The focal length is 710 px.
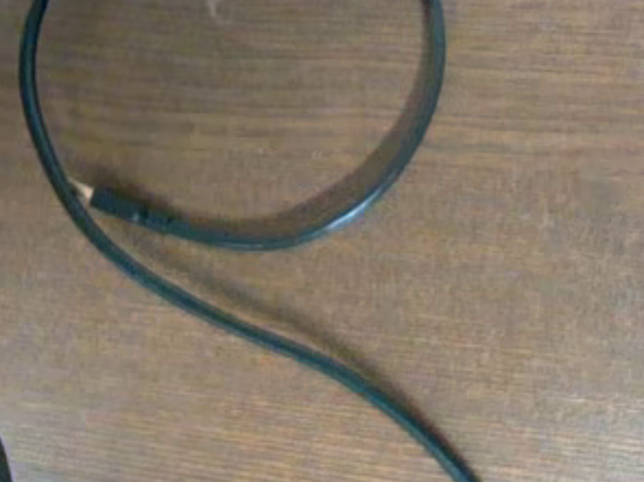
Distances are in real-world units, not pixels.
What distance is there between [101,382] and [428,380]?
117 mm

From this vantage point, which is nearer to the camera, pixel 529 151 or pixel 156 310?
pixel 529 151

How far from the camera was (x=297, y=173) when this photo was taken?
251mm

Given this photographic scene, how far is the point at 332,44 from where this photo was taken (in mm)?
253

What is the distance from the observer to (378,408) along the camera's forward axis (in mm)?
239

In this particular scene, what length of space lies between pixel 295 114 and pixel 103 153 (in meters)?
0.07

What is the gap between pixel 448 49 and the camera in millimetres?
244

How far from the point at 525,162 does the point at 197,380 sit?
0.14m

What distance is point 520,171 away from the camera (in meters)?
0.24

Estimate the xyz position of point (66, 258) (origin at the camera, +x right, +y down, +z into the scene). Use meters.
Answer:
(-0.094, 0.006, 0.266)

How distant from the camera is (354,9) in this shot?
9.92 inches

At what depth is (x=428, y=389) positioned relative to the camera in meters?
0.24

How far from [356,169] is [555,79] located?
0.244 feet

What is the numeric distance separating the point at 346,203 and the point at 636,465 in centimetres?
12.7

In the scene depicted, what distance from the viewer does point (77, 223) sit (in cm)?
26.3

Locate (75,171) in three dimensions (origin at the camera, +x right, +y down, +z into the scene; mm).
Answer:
(-91, -26, 268)

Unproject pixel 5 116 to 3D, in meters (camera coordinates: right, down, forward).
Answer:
(-0.121, -0.048, 0.276)

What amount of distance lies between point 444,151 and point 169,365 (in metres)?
0.12

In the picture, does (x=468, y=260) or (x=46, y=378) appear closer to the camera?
(x=468, y=260)

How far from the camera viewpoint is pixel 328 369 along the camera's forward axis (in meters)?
0.24
